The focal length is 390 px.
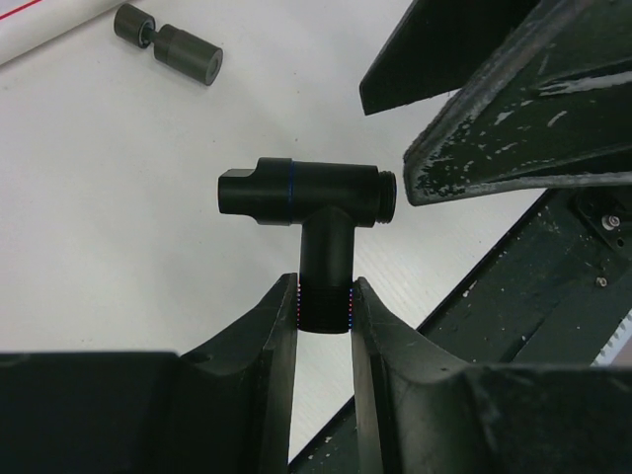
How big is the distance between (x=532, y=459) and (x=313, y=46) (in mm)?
329

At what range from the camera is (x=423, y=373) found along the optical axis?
6.1 centimetres

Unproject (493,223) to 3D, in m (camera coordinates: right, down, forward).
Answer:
(0.142, -0.012, 0.317)

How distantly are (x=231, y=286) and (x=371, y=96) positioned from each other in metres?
0.166

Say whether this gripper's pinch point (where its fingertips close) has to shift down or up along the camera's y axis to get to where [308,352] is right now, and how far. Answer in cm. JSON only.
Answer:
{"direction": "down", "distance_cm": 6.0}

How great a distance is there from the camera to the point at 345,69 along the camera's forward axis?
1.022ft

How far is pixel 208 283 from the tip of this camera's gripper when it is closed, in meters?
0.137

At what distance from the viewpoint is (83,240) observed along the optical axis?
24.9 cm

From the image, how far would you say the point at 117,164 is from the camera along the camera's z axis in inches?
10.30

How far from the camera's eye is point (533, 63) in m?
0.077

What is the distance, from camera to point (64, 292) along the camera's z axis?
0.793 ft

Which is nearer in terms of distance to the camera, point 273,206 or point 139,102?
point 273,206

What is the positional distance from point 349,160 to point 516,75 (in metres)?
0.223

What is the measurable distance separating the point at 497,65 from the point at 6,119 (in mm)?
302

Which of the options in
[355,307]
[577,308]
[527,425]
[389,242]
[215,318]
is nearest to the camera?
[527,425]

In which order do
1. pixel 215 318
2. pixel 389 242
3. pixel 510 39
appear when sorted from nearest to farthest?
pixel 510 39 → pixel 215 318 → pixel 389 242

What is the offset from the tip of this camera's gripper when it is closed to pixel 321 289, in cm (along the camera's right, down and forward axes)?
(-0.1, -0.1, -1.4)

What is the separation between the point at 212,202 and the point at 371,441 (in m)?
0.221

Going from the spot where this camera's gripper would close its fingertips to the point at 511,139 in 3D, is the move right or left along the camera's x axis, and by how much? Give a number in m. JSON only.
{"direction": "right", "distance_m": 0.042}

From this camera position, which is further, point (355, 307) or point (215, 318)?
point (215, 318)

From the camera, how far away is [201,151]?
0.904ft

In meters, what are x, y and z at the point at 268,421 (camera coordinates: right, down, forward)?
(-0.011, 0.037, 0.077)

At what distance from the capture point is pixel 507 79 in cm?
7.8

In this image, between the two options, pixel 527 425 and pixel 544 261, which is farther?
pixel 544 261

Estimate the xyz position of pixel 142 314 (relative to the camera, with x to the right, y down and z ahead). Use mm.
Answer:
(-116, 50, 249)

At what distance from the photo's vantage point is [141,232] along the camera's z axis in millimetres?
258

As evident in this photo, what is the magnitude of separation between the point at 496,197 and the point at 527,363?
0.442 feet
